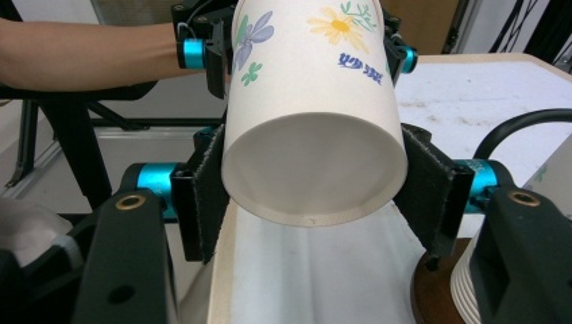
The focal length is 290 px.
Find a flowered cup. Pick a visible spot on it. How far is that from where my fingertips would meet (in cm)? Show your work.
Where the fingertips would meet: pixel (308, 178), depth ≈ 11.2 cm
Flowered cup: pixel (315, 161), depth ≈ 7.9 cm
Ahead = object depth - fingertip depth = 7.9 - 11.2 = -3.3 cm
Right of the fingertips ≈ -0.1 cm
Down from the fingertips ≈ -0.7 cm
Straight-line distance = √(ahead² + right² + down²) = √((-3.3)² + (-0.1)² + (-0.7)²) = 3.4 cm
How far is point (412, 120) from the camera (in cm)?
37.1
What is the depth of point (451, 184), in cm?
7.2
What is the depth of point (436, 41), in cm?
181.9
